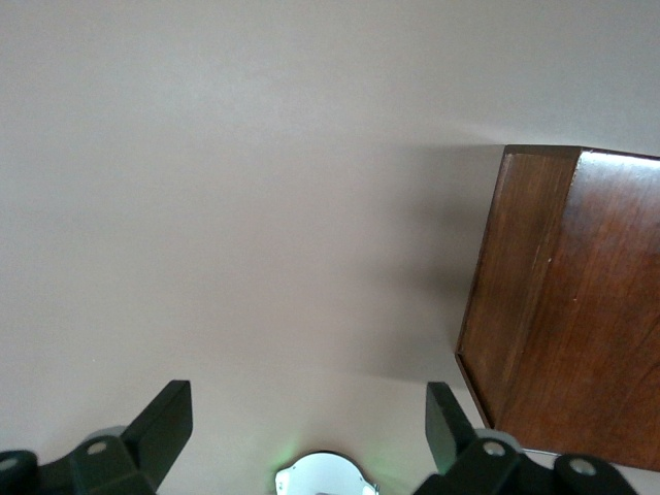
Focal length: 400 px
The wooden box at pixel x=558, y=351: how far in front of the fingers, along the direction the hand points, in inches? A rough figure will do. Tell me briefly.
10 inches in the pointing direction.
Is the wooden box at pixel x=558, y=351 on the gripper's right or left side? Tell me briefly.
From what I can see, right.
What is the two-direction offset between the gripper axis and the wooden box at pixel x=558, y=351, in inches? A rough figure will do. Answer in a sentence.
The gripper should go 10 inches right and 3 inches down.
